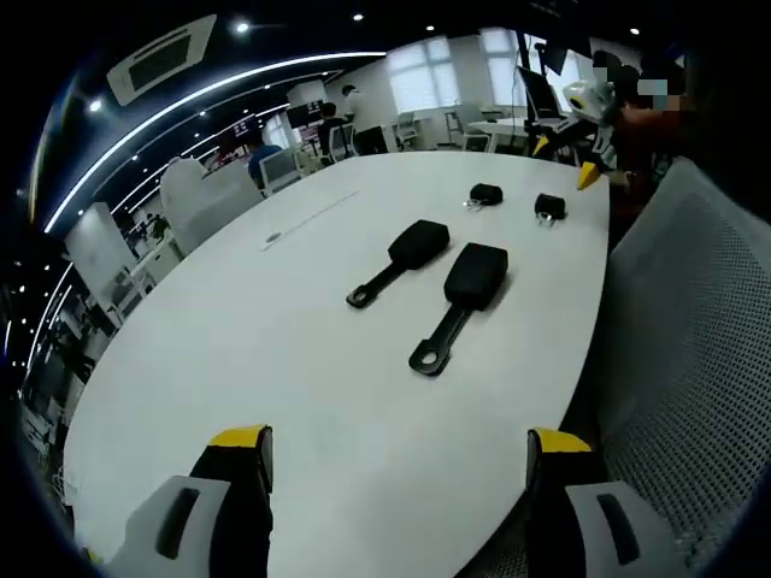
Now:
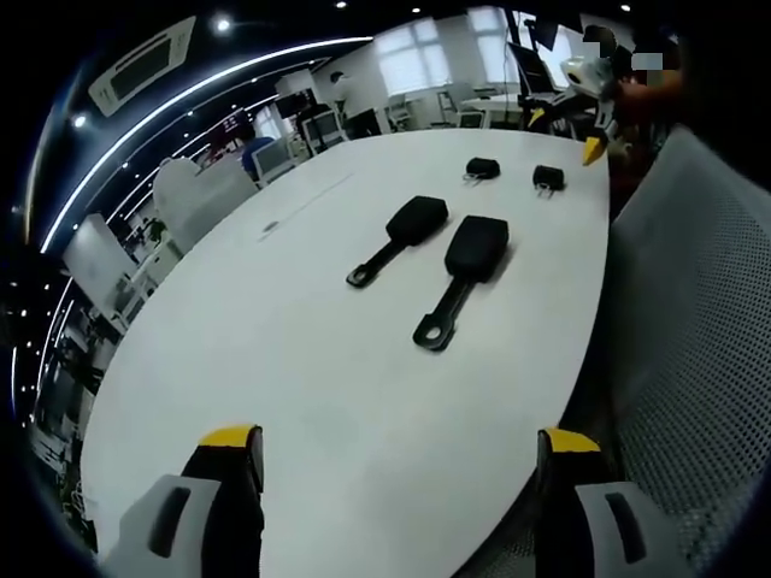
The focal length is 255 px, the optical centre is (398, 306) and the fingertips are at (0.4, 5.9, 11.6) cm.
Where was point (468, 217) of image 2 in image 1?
[469, 244]
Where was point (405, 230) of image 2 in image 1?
[406, 254]
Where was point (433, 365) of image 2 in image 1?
[427, 389]
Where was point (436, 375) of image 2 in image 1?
[431, 398]
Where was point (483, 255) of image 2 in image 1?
[482, 284]
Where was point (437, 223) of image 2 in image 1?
[439, 248]
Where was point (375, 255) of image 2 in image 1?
[375, 277]
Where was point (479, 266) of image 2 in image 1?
[477, 294]
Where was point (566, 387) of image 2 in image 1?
[560, 408]
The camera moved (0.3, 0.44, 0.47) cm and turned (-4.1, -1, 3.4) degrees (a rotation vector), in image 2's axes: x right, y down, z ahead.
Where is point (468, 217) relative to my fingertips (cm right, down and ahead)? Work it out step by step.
In image 1: (469, 244)
Lens distortion: small
With the camera's turn undone = (469, 244) rotated by (4.1, 1, -3.4) degrees = (471, 220)
Shift in x = 471 − 468 = 3 px, too small to triangulate
Estimated depth ≈ 25.6 cm
Right of the camera ≈ 7.5 cm
Down from the camera ≈ -9.6 cm
Offset = (right, down, depth) − fingertips = (7.5, -9.6, 25.6) − (0.4, 5.9, 11.6) = (7.1, -15.5, 14.0) cm
If I closed now, would that point be between the fingertips? no
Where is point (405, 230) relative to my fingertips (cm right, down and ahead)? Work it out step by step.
In image 1: (406, 254)
Lens distortion: small
With the camera's turn undone = (406, 254) rotated by (4.1, 1, -3.4) degrees = (407, 234)
Shift in y = 234 − 230 = 4 px, too small to triangulate
Estimated depth ≈ 28.4 cm
Right of the camera ≈ 0.8 cm
Down from the camera ≈ -8.7 cm
Offset = (right, down, depth) − fingertips = (0.8, -8.7, 28.4) − (0.4, 5.9, 11.6) = (0.4, -14.6, 16.8) cm
If I closed now, would that point be between the fingertips? no
